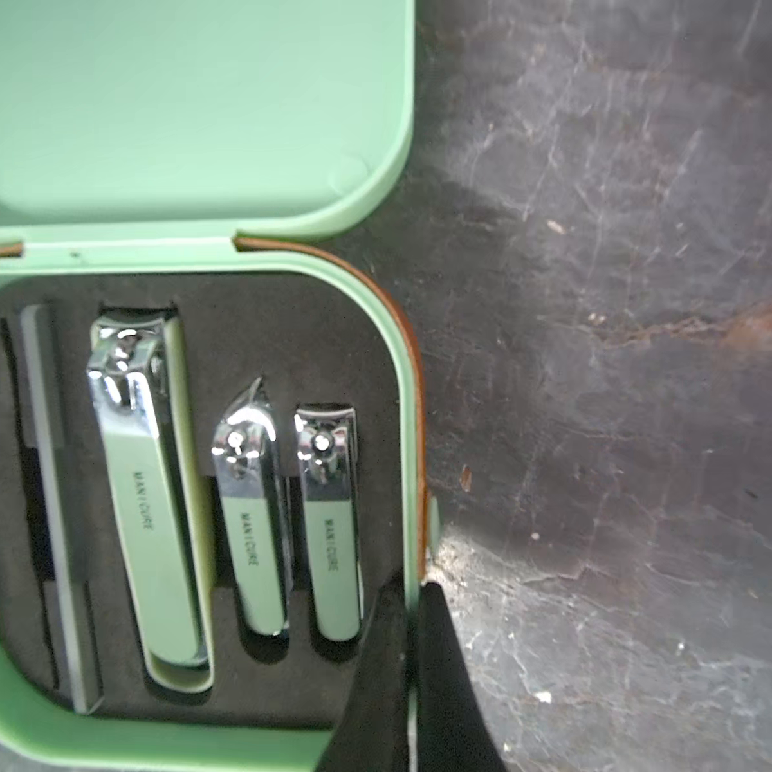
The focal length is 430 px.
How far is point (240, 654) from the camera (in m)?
0.099
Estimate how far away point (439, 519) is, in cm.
12.9
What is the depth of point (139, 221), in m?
0.092
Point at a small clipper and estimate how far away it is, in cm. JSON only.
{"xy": [322, 424], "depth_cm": 9.0}
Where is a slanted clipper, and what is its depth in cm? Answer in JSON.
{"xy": [129, 387], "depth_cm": 8.5}
